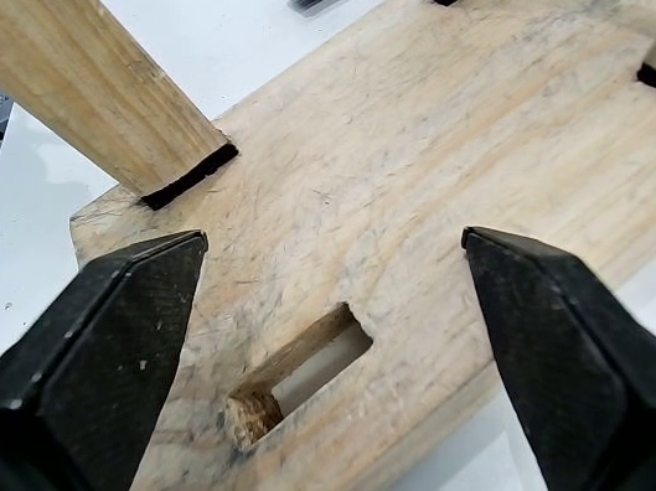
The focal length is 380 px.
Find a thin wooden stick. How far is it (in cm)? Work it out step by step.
Position in the image: (25, 22)
Opposite edges: (13, 96), (107, 10)
Span in pixels = sqrt((107 - 13)**2 + (96 - 10)**2) = 127 px
Real span ~ 3.8 cm
Distance = focal length * real span / span in pixels = 380 * 3.8 / 127 = 11.4 cm
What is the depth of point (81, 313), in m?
0.059
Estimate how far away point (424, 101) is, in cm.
13.2
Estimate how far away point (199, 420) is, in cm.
9.3
